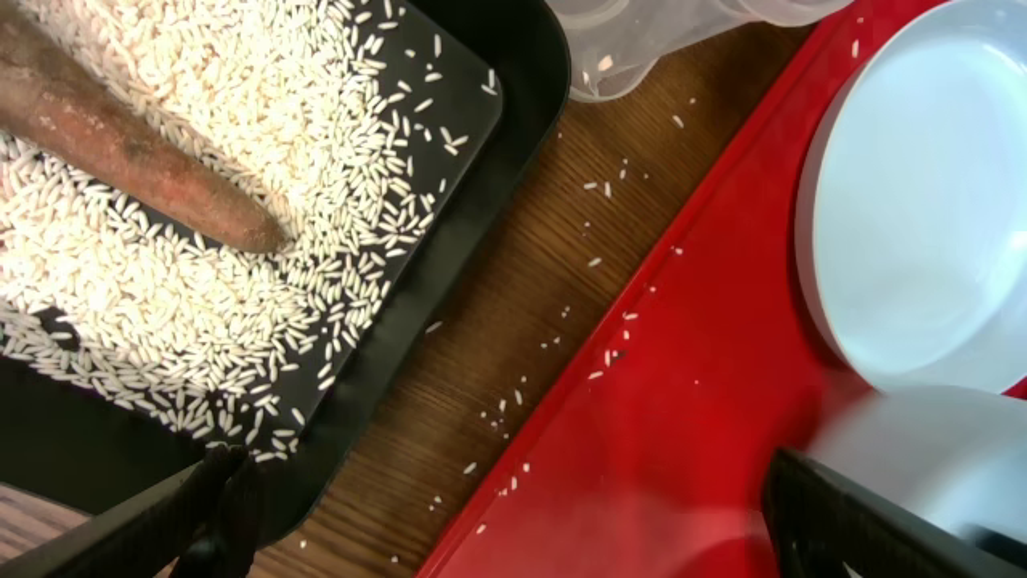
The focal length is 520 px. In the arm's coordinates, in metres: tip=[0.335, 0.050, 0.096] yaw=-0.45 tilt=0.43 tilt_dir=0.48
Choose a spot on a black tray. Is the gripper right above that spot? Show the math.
Black tray: pixel (87, 455)
Spot straight below the gripper: (436, 347)
Gap right in the picture ≈ -0.107 m
Gap up in the picture ≈ -0.023 m
Picture right, in the arm's axes = (cos(yaw), sin(yaw)) = (cos(-0.45), sin(-0.45)) = (0.900, -0.435)
Picture up, in the arm's axes = (-sin(yaw), cos(yaw)) = (0.435, 0.900)
Move = gap right · picture right + gap up · picture up = -0.107 · (0.900, -0.435) + (-0.023) · (0.435, 0.900) = (-0.106, 0.026) m
New position = tip + move = (0.335, 0.050) + (-0.106, 0.026) = (0.229, 0.076) m
Distance to move = √((-0.106)² + 0.026²) = 0.109 m
Lined up (within 0.02 m)? 0.109 ≥ 0.02, so no
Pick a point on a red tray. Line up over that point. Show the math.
Red tray: pixel (647, 442)
Spot straight below the gripper: (436, 347)
Gap right in the picture ≈ 0.091 m
Gap up in the picture ≈ -0.047 m
Picture right, in the arm's axes = (cos(yaw), sin(yaw)) = (cos(-0.45), sin(-0.45)) = (0.900, -0.435)
Picture up, in the arm's axes = (-sin(yaw), cos(yaw)) = (0.435, 0.900)
Move = gap right · picture right + gap up · picture up = 0.091 · (0.900, -0.435) + (-0.047) · (0.435, 0.900) = (0.061, -0.082) m
New position = tip + move = (0.335, 0.050) + (0.061, -0.082) = (0.396, -0.032) m
Distance to move = √(0.061² + (-0.082)²) = 0.102 m
Lined up before moving (within 0.02 m)? 0.102 ≥ 0.02, so no
